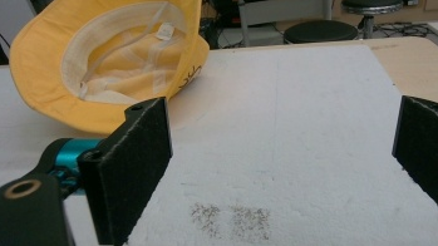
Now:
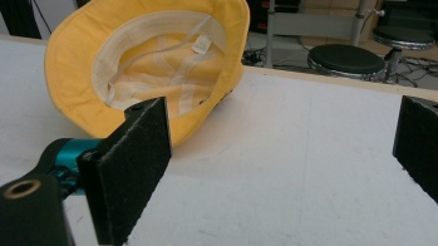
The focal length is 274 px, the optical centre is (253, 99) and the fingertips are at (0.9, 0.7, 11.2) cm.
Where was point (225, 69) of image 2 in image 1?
[186, 43]
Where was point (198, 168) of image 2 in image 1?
[177, 136]
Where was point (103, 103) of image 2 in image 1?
[76, 97]
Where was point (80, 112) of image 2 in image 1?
[55, 107]
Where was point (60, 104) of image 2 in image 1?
[33, 103]
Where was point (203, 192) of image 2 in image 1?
[183, 154]
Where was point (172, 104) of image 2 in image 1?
[147, 91]
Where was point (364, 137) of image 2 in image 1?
[329, 84]
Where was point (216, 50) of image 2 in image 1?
[180, 34]
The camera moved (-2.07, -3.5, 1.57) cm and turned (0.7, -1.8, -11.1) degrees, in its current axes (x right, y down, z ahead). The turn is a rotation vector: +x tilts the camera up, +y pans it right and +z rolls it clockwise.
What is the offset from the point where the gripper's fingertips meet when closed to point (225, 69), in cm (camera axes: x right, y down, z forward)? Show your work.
In image 1: (186, 43)
Lens distortion: small
With the camera's turn undone = (186, 43) rotated by (-0.7, 1.8, 11.1) degrees = (207, 36)
Disparity in y = 36 - 69 = -33 px
Pixels from centre = 36 - 99 = -63 px
Depth = (focal length * move down - pixels from centre * move ahead) / disparity = (274 * (-3.5) - (-63) * 1.57) / (-33) = (-959 - (-98.91)) / (-33) = -860.09 / (-33) = 26.1 cm
Right of the camera = (x - centre x) * depth / focal length = (225 - 253) * 26.1 / 274 = -2.7 cm
Down from the camera = (y - centre y) * depth / focal length = (69 - 99) * 26.1 / 274 = -2.9 cm
Offset = (right, down, depth) - fingertips = (-2.7, -2.9, 26.1) - (0.9, 0.7, 11.2) = (-3.6, -3.6, 14.9) cm
Would closing now pinch that exact spot? no
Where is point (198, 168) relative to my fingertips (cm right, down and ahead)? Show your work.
In image 1: (177, 136)
Lens distortion: small
With the camera's turn undone = (177, 136) rotated by (-0.7, 1.8, 11.1) degrees = (180, 125)
Disparity in y = 125 - 168 = -43 px
Pixels from centre = 125 - 99 = 26 px
Depth = (focal length * move down - pixels from centre * move ahead) / disparity = (274 * (-3.5) - 26 * 1.57) / (-43) = (-959 - 40.82) / (-43) = -999.82 / (-43) = 23.3 cm
Right of the camera = (x - centre x) * depth / focal length = (198 - 253) * 23.3 / 274 = -4.7 cm
Down from the camera = (y - centre y) * depth / focal length = (168 - 99) * 23.3 / 274 = 5.9 cm
Offset = (right, down, depth) - fingertips = (-4.7, 5.9, 23.3) - (0.9, 0.7, 11.2) = (-5.6, 5.2, 12.1) cm
Would closing now pinch that exact spot? no
